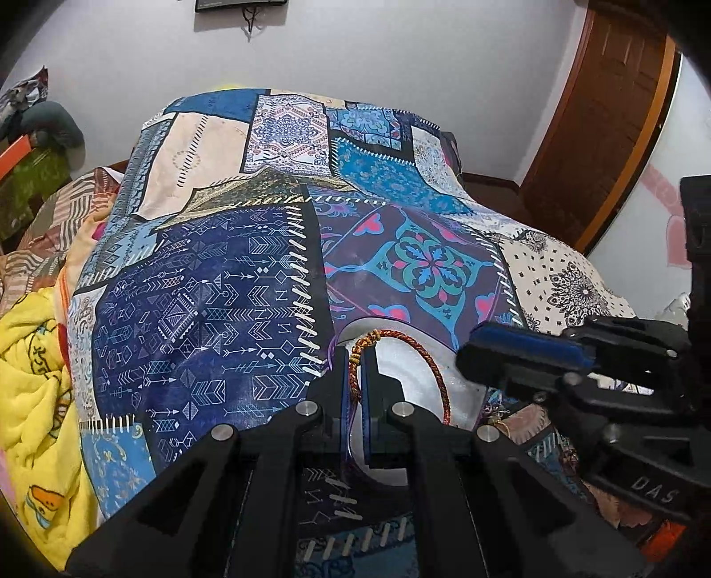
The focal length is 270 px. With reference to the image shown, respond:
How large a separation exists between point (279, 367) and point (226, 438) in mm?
97

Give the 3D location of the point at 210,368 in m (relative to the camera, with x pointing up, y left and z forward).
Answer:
(-0.051, 0.090, 0.147)

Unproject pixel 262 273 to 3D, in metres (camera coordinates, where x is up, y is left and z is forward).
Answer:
(0.010, 0.069, 0.192)

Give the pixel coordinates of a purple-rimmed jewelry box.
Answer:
(422, 387)

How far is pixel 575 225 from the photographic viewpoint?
1.399 m

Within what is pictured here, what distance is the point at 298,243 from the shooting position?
211 millimetres

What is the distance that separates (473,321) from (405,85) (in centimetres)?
145.7

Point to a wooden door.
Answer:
(595,115)

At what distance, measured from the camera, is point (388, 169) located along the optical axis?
21.95 inches

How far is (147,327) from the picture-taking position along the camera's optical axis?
14.9 centimetres

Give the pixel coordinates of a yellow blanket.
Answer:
(31, 373)

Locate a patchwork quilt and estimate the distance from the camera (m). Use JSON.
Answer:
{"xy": [249, 284], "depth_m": 0.184}

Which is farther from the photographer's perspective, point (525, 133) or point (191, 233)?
point (525, 133)

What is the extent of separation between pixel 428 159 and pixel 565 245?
1.391ft

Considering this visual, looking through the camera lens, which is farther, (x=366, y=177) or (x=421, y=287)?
(x=366, y=177)

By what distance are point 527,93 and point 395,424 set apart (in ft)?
7.109

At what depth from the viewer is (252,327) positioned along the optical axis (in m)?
0.170

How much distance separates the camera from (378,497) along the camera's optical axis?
117 mm

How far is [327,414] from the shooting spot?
7.8cm

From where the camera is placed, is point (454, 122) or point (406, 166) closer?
point (406, 166)

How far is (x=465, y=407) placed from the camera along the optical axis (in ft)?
0.530
